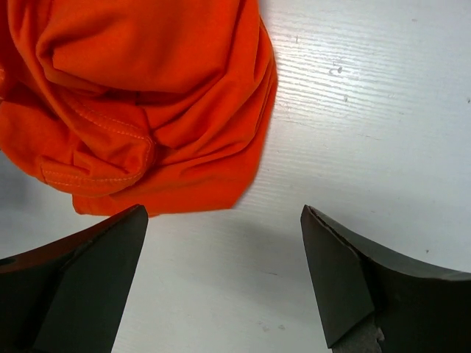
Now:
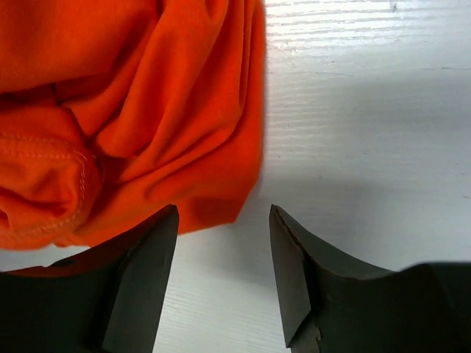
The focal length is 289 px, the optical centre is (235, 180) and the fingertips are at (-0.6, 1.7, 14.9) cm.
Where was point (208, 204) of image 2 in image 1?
[217, 191]
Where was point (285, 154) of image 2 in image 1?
[272, 169]
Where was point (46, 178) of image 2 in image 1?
[123, 148]
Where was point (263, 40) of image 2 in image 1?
[273, 98]
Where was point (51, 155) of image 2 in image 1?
[131, 134]
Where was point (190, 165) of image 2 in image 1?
[214, 161]
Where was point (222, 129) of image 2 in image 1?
[240, 143]
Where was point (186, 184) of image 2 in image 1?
[209, 173]
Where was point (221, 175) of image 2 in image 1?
[231, 172]
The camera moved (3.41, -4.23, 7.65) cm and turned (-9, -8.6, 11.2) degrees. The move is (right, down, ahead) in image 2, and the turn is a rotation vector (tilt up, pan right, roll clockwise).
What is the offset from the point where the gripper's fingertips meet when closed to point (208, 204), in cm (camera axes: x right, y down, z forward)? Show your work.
Same point in image 1: (217, 191)
Lens distortion: small
With the camera's turn undone = (217, 191) rotated by (9, 8.6, -11.2) degrees = (258, 145)
Disparity in y = 145 − 204 = -59 px
Pixels from centre = 145 − 180 = -35 px
Depth = (focal length × move down − pixels from centre × move ahead) / disparity = (289 × (-4.23) − (-35) × 7.65) / (-59) = (-1222.47 − (-267.75)) / (-59) = -954.72 / (-59) = 16.2 cm
Right of the camera = (x − centre x) × depth / focal length = (208 − 235) × 16.2 / 289 = -1.5 cm
Down from the camera = (y − centre y) × depth / focal length = (204 − 180) × 16.2 / 289 = 1.3 cm
From the fingertips = (right, down, depth) − fingertips = (-1.5, 1.3, 16.2) − (-0.6, 1.7, 14.9) = (-0.9, -0.4, 1.3) cm
Would closing now pinch that exact spot? maybe
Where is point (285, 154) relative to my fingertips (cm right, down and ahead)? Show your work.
Same point in image 1: (272, 169)
Lens distortion: small
With the camera's turn undone = (272, 169) rotated by (9, 8.6, -11.2) degrees = (311, 110)
Disparity in y = 110 − 154 = -44 px
Pixels from centre = 110 − 180 = -70 px
Depth = (focal length × move down − pixels from centre × move ahead) / disparity = (289 × (-4.23) − (-70) × 7.65) / (-44) = (-1222.47 − (-535.5)) / (-44) = -686.97 / (-44) = 15.6 cm
Right of the camera = (x − centre x) × depth / focal length = (285 − 235) × 15.6 / 289 = 2.7 cm
Down from the camera = (y − centre y) × depth / focal length = (154 − 180) × 15.6 / 289 = -1.4 cm
From the fingertips = (right, down, depth) − fingertips = (2.7, -1.4, 15.6) − (-0.6, 1.7, 14.9) = (3.3, -3.1, 0.7) cm
Would closing now pinch that exact spot? no
